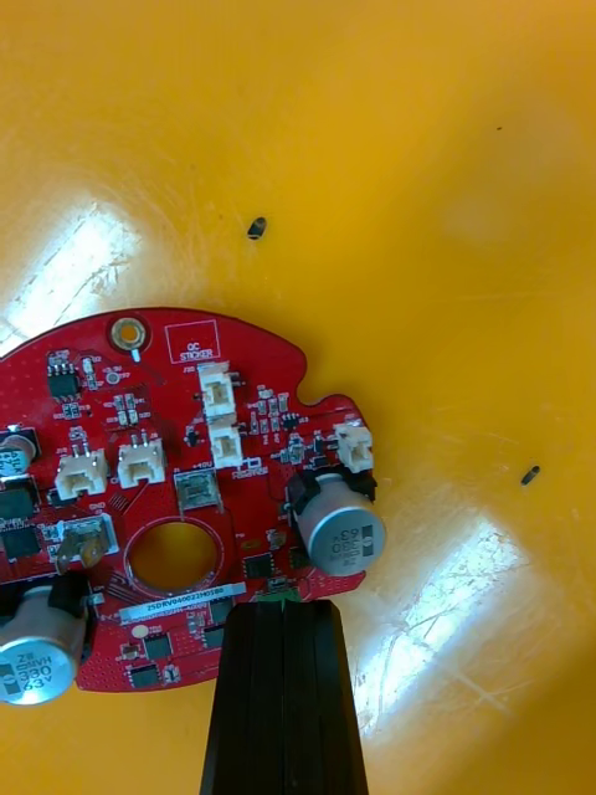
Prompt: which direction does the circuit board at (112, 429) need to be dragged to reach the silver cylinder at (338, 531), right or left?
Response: right

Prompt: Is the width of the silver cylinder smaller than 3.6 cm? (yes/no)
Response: Yes

